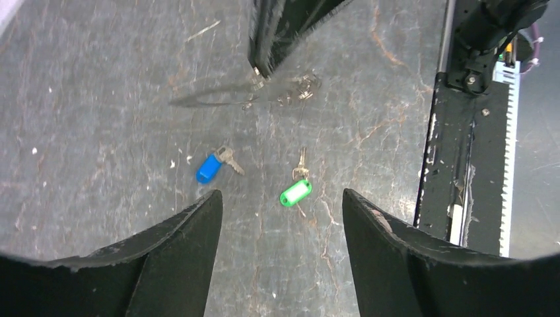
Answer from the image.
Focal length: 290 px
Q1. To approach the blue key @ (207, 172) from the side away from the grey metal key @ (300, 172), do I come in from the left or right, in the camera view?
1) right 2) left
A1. 2

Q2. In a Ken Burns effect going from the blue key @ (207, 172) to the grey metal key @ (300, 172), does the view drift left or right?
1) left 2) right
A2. 2

